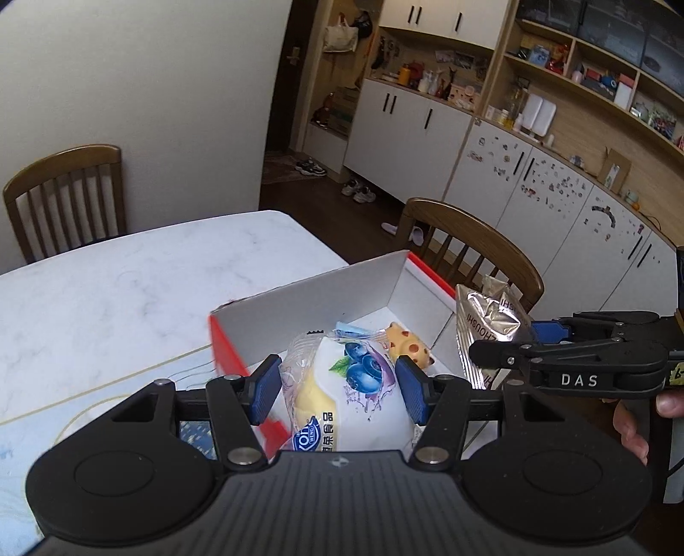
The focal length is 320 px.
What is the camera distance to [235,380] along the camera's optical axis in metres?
0.104

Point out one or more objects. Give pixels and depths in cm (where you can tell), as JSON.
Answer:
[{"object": "white marble table", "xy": [128, 291], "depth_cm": 40.3}, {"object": "blueberry bread packet", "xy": [346, 397], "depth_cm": 12.3}, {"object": "yellow cheese-like toy", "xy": [406, 347], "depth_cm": 37.8}, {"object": "blue packet", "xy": [354, 329]}]

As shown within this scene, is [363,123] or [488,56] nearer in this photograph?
[488,56]

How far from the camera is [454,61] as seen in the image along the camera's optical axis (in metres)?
1.861

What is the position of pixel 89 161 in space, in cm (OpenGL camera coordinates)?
(-81.0, 40.2, -74.2)

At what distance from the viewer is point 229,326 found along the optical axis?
0.301 meters

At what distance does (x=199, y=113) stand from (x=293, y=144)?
2.193 metres

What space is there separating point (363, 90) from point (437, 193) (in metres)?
1.058

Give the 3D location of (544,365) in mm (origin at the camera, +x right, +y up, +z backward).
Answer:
(108, -42, -139)

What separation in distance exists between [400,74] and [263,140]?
1584mm

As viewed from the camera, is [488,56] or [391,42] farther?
[391,42]

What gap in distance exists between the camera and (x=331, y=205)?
2.434m

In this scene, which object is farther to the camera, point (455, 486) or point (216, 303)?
point (216, 303)

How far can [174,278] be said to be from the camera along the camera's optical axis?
448mm

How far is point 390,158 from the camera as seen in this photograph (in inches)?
87.96

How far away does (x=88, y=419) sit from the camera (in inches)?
9.88

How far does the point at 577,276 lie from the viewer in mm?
1424

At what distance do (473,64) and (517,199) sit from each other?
1.118 m
